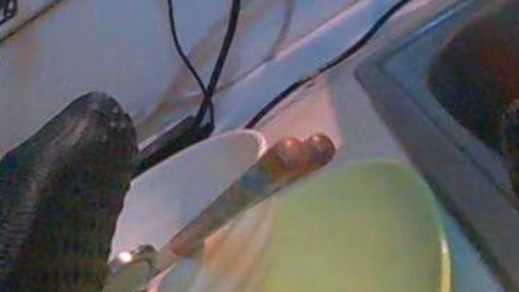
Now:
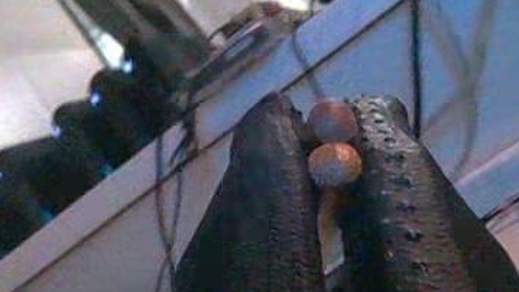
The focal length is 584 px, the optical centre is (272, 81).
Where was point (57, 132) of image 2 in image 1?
out of view
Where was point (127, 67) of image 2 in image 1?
out of view
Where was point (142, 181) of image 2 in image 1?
out of view
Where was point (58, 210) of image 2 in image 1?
out of view
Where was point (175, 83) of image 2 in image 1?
out of view
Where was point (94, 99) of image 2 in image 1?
out of view
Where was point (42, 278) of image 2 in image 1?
out of view
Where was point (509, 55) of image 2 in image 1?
out of view
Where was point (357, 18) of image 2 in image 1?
out of view
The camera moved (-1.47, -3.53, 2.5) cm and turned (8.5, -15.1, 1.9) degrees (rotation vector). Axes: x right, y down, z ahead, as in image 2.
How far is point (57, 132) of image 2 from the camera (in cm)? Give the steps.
In image 1: out of view, so can't triangulate
Estimated depth: about 68.2 cm
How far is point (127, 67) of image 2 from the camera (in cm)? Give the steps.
In image 1: out of view, so can't triangulate
Estimated depth: about 64.8 cm
